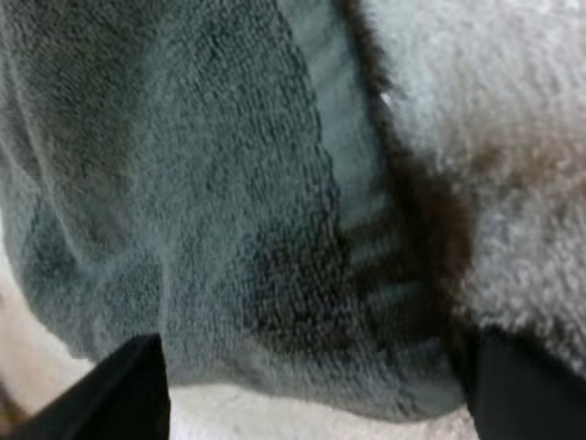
Prompt: Which is the more faraway one, the surface at column 561, row 326 or the surface at column 265, row 257?
Response: The surface at column 265, row 257.

Prompt: Need depth of the surface at column 346, row 37 from the camera.
Response: 106 mm.

Prompt: Does the surface at column 454, row 368 or the surface at column 2, row 321 sit farther from the camera?
Response: The surface at column 2, row 321.

Prompt: Can you tell how far the surface at column 280, row 225 is from the camera?
Response: 122 mm.

Prompt: need distance the surface at column 265, row 257 to the surface at column 346, row 37
Response: 50 mm.

Prompt: Measure how far the surface at column 454, row 368 and the surface at column 237, row 17 are from each other.
Response: 86 mm.

